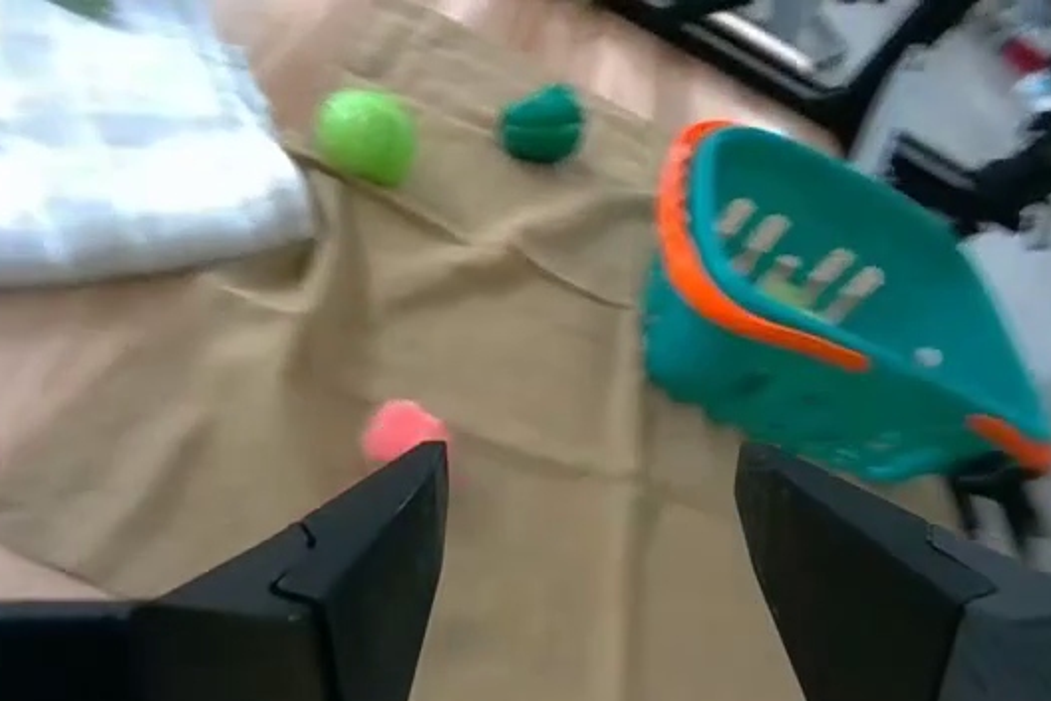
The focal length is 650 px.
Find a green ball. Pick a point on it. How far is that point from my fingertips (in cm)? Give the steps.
Where the fingertips would meet: pixel (606, 475), depth ~ 11.0 cm
Green ball: pixel (364, 132), depth ~ 32.3 cm
Ahead = object depth - fingertip depth = 32.3 - 11.0 = 21.3 cm
Right of the fingertips ~ -10.2 cm
Down from the fingertips ~ -13.5 cm
Straight-line distance = sqrt(ahead**2 + right**2 + down**2) = sqrt(21.3**2 + (-10.2)**2 + (-13.5)**2) = 27.2 cm
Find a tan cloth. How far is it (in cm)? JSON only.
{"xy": [455, 300], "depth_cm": 32.8}
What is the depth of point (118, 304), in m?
0.252
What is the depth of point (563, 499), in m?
0.290
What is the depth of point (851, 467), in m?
0.366
